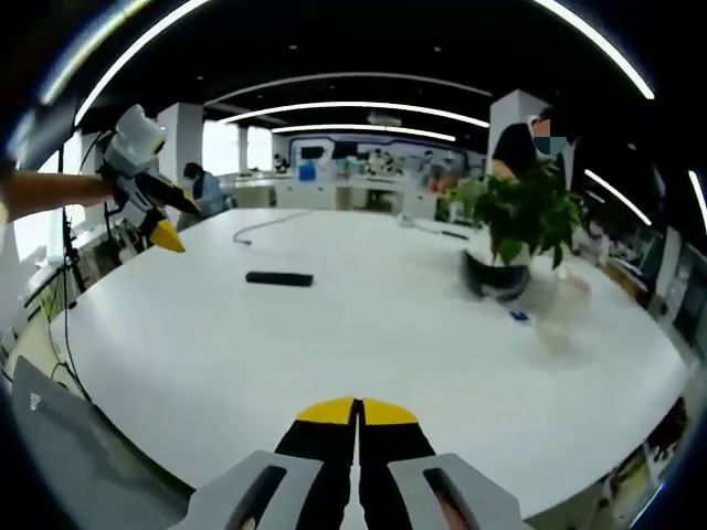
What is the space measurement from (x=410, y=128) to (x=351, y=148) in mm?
1476

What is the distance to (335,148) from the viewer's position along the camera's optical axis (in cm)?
489.8

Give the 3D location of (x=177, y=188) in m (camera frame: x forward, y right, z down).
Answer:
(0.256, -0.271, -0.148)

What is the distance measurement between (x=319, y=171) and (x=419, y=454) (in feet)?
12.24

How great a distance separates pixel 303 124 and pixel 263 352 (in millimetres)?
6077

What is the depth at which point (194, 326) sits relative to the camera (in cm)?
32.9

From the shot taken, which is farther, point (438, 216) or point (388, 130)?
point (388, 130)

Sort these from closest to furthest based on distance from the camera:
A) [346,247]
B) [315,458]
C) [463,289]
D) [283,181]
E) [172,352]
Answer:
[315,458] → [172,352] → [463,289] → [346,247] → [283,181]

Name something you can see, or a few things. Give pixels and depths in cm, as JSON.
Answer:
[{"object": "potted plant", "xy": [519, 220], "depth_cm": 39.9}, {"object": "remote control", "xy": [278, 278], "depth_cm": 47.1}]

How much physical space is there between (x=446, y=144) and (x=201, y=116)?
5285 mm

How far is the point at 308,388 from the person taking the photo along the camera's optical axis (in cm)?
25.9

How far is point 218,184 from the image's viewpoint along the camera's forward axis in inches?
86.44

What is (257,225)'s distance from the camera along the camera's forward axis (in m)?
0.87

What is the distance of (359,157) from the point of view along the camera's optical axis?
4924mm

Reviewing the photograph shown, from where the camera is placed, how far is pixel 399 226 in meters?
0.93

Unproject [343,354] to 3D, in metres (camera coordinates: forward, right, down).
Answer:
(0.312, -0.017, 0.096)

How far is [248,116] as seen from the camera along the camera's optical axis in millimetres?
3815

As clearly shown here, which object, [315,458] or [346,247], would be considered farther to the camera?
[346,247]
